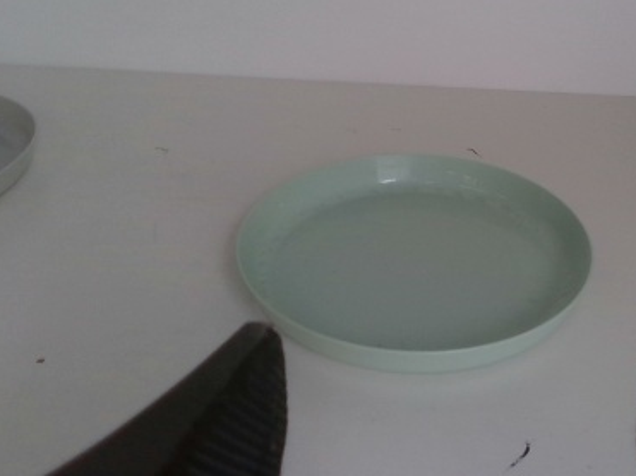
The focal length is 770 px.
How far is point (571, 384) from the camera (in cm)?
34.8
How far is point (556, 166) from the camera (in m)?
0.537
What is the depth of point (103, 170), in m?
0.499
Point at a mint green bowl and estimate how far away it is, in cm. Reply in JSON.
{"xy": [415, 255], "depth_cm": 42.8}
